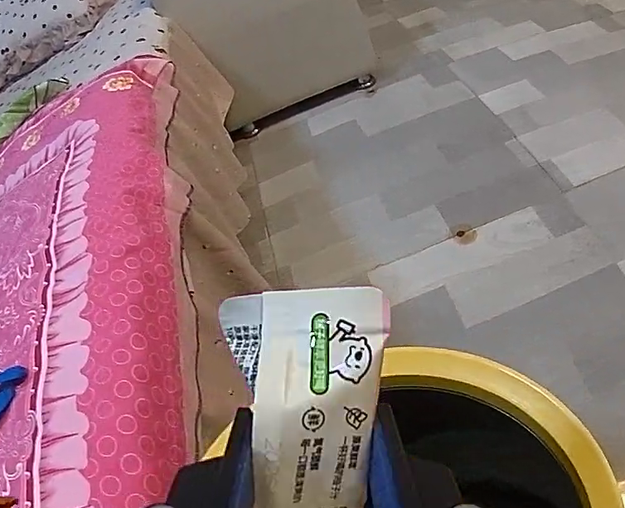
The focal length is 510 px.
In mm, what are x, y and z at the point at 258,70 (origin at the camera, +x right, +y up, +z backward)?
(-144, 493, -1297)

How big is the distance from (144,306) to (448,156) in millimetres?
871

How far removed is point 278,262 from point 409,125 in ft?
1.586

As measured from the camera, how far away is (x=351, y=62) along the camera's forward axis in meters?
1.344

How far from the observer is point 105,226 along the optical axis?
1.553 feet

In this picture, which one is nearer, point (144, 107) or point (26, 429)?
point (26, 429)

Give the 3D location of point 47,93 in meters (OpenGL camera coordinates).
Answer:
(-0.570, 0.358, -0.961)

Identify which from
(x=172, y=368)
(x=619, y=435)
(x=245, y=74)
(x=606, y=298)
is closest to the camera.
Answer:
(x=172, y=368)

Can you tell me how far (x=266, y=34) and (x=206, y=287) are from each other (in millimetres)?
864

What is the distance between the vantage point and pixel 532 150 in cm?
104.1

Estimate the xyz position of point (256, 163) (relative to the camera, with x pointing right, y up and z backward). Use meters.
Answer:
(-0.149, 0.243, -1.348)

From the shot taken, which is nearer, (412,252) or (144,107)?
(144,107)

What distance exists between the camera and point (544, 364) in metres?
0.741

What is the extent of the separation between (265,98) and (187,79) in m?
0.410

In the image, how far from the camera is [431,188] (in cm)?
106.9

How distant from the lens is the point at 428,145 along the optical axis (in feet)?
3.798

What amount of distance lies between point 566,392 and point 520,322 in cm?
15.0

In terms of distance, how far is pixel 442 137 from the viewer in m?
1.163

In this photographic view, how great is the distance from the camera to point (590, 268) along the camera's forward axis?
0.813 m

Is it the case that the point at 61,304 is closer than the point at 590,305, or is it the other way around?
the point at 61,304

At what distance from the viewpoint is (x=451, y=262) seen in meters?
0.931

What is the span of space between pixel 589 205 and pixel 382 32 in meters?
1.017

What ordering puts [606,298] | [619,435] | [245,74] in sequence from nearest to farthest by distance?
[619,435]
[606,298]
[245,74]
